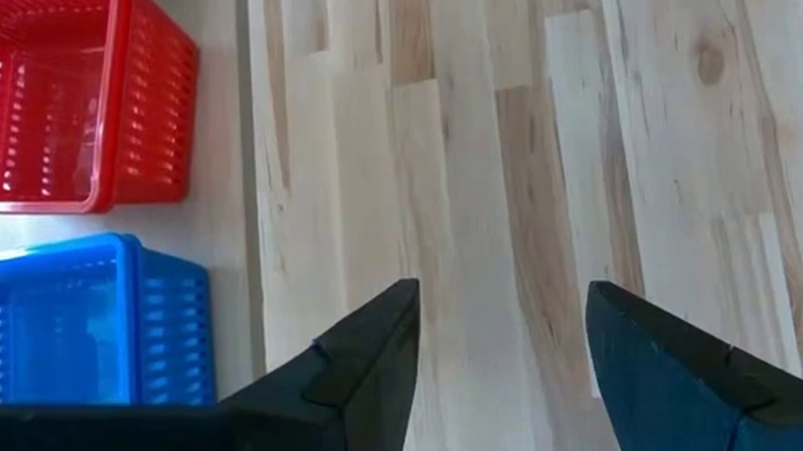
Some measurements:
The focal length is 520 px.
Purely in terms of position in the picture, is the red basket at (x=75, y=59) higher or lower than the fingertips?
higher
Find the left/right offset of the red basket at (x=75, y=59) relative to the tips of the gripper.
left: 24.4 centimetres
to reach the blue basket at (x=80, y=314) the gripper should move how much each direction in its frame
left: 22.7 centimetres / down: 9.5 centimetres / forward: 15.4 centimetres
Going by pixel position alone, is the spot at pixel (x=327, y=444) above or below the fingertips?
below
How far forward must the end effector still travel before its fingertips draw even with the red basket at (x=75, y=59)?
22.2 centimetres
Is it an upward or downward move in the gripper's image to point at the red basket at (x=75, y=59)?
up
